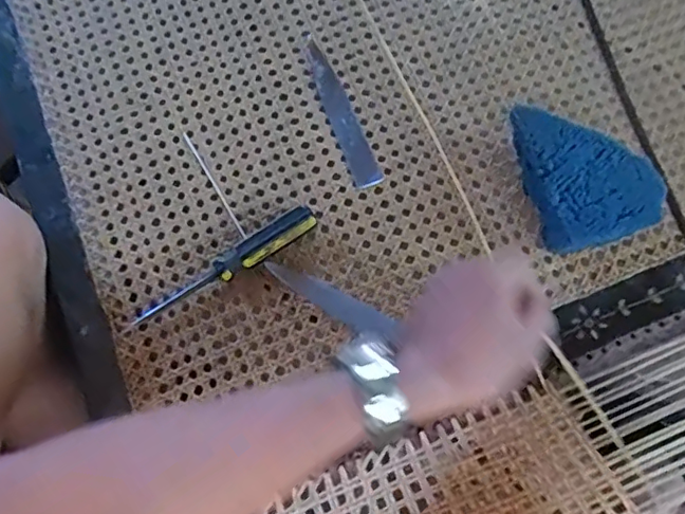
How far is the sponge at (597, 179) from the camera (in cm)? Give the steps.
Edges: (521, 182), (663, 182)
Real size parallel to the image plane ≈ 10.8 cm
Size in pixels = 663 - 521 = 142 px
Focal length ≈ 590 px
Depth = focal length × real size / size in pixels = 590 × 10.8 / 142 = 44.9 cm
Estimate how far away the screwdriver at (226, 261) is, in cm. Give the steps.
Edges: (137, 324), (312, 210)
Real size parallel to the image plane ≈ 16.0 cm
Size in pixels = √((312 - 137)² + (324 - 210)²) = 209 px
Depth = focal length × real size / size in pixels = 590 × 16.0 / 209 = 45.2 cm
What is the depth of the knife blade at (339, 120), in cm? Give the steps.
Edges: (307, 35), (372, 186)
Real size parallel to the image plane ≈ 13.8 cm
Size in pixels = √((372 - 307)² + (186 - 35)²) = 164 px
Depth = focal length × real size / size in pixels = 590 × 13.8 / 164 = 49.6 cm
